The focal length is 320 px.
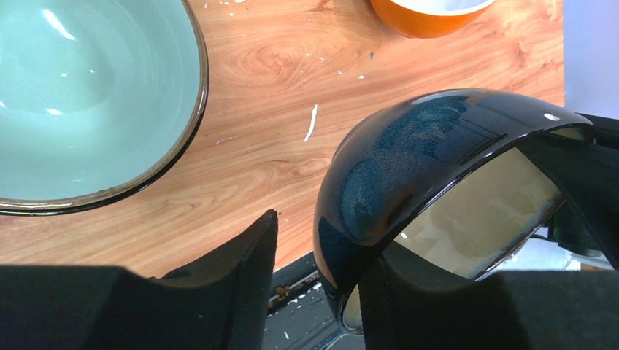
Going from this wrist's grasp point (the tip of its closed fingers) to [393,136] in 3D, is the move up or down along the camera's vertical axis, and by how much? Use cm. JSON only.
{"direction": "up", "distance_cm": 3.3}

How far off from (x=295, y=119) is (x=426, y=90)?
17.5 centimetres

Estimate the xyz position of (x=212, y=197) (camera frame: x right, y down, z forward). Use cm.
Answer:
(-7.5, 1.5, 23.1)

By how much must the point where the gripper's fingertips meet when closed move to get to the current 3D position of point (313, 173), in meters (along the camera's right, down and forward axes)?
(-0.001, -0.023, 0.130)

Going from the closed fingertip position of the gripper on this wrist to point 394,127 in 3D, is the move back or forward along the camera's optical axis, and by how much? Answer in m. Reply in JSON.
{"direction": "back", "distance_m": 0.039}

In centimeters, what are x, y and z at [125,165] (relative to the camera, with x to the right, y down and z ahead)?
(-8.6, -0.6, 14.1)

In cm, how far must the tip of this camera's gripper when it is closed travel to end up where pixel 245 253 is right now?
6.0

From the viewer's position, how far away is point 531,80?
49.4 centimetres

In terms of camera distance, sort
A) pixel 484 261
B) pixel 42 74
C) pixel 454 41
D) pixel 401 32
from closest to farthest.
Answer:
pixel 42 74
pixel 484 261
pixel 401 32
pixel 454 41

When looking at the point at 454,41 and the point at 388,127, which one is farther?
the point at 454,41

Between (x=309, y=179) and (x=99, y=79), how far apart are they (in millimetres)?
167

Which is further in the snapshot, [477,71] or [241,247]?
[477,71]

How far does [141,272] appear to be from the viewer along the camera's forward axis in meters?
0.209

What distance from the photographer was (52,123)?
14.4 centimetres

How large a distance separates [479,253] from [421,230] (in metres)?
0.036

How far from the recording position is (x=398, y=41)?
1.050 feet

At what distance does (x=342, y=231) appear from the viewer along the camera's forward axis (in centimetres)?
10.5

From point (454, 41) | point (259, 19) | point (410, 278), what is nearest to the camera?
point (410, 278)

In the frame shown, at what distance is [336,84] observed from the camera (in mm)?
282

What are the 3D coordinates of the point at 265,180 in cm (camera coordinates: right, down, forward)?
(-4.0, 0.2, 25.4)

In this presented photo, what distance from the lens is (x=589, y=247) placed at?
1.165 ft

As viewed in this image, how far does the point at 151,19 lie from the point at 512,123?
0.507ft

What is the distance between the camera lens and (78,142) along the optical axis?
0.146m

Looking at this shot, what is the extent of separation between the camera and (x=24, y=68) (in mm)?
139

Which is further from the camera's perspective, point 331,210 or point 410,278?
point 331,210

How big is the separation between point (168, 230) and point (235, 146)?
0.075m

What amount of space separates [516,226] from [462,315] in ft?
0.498
